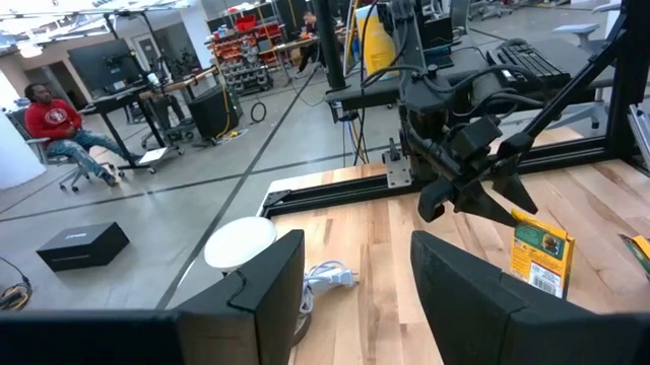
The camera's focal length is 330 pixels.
Of the two, the surface at 615,231 and the surface at 234,185, which is closest to the camera?
Answer: surface at 615,231
What's the distance from my viewpoint to the surface at 519,246 (centimeters)? Round it.
Answer: 41
From the camera, how far is the surface at 281,82 (centimeters)? Round it.
Answer: 607
